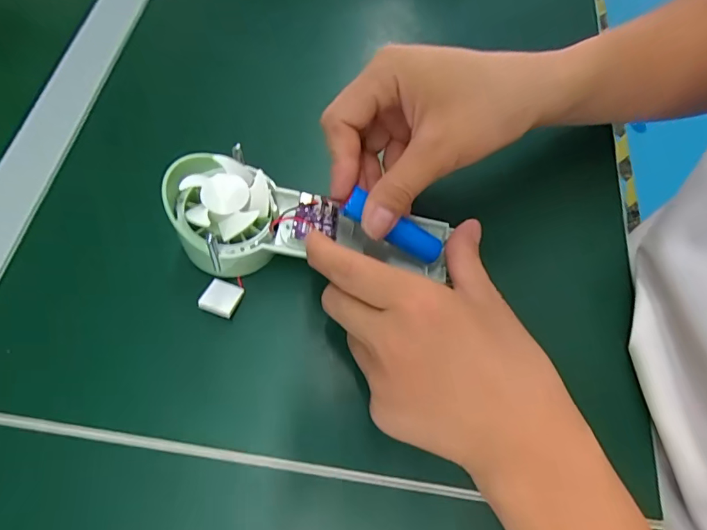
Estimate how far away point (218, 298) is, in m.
0.27
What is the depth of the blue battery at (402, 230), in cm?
26.0
